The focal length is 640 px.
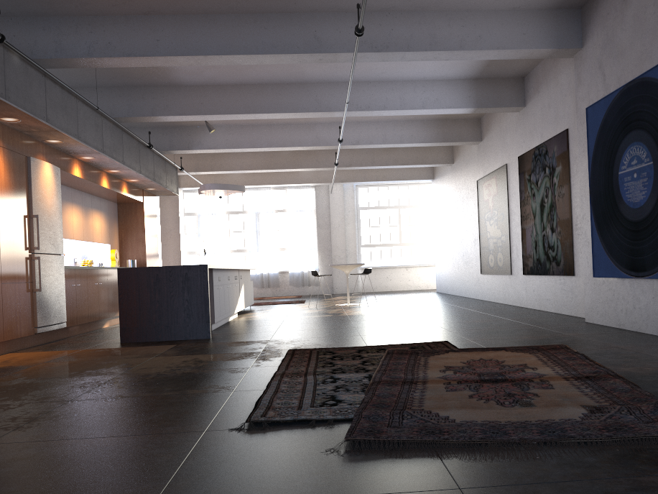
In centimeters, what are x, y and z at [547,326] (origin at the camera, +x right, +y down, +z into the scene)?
(273, 98, 777)

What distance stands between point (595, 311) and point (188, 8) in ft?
20.2

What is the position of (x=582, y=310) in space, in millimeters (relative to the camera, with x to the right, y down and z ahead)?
(3543, 881, 8677)

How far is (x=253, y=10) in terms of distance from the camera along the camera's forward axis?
7796mm

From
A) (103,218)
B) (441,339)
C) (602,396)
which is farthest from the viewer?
(103,218)

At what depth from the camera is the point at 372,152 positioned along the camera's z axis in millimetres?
16592

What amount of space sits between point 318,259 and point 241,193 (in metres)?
3.48

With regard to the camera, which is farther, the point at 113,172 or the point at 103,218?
the point at 103,218

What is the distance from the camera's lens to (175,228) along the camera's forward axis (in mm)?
19196

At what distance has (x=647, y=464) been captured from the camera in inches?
93.8

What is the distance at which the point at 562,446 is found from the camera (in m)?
2.70

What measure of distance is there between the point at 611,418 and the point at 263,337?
217 inches

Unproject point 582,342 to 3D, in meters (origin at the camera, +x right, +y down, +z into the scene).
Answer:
(2.48, 0.93, 6.05)

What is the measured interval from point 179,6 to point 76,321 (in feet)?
16.1

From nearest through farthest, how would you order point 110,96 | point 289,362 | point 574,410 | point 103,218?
point 574,410
point 289,362
point 110,96
point 103,218

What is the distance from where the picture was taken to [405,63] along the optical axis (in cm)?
992

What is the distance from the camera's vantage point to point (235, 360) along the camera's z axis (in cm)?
603

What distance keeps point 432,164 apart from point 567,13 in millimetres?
8699

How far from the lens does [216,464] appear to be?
2.73m

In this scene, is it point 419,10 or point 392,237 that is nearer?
point 419,10

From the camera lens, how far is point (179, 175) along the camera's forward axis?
19.3 m

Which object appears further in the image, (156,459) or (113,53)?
(113,53)

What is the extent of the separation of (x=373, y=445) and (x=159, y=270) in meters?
6.00
